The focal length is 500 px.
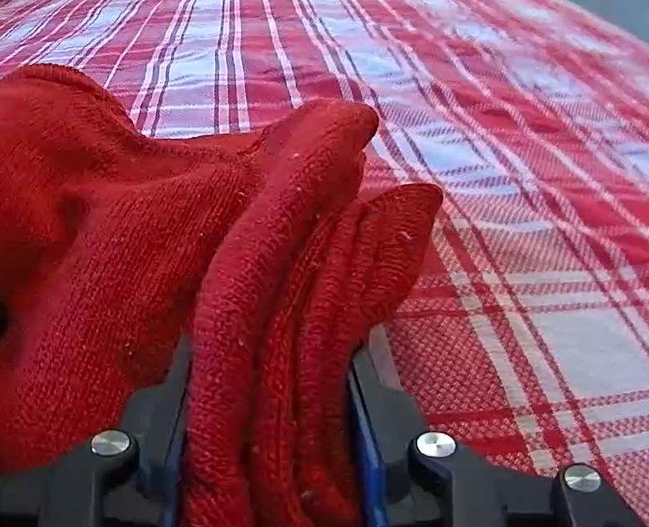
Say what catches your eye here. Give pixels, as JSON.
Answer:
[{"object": "garment", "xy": [69, 213]}]

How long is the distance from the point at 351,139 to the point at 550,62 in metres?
0.412

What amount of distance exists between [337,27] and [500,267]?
16.34 inches

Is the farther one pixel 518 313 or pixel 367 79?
pixel 367 79

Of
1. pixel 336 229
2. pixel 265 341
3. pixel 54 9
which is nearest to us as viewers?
pixel 265 341

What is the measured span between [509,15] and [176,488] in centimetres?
73.4

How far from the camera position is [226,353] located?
0.337ft

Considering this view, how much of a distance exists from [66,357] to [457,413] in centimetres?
11.7

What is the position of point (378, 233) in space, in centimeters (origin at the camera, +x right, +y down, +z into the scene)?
(1.6, -0.9, 15.1)

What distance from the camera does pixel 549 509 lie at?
0.071 m

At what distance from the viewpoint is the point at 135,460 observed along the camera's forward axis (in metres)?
0.075

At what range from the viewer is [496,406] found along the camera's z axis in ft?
0.501

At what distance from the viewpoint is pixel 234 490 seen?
8.7 cm

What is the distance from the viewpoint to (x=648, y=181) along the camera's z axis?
281 millimetres

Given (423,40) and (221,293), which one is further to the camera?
(423,40)

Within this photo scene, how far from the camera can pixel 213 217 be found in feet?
0.508

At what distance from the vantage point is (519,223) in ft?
0.772

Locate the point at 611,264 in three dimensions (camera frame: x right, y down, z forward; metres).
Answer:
(0.137, 0.003, 0.209)
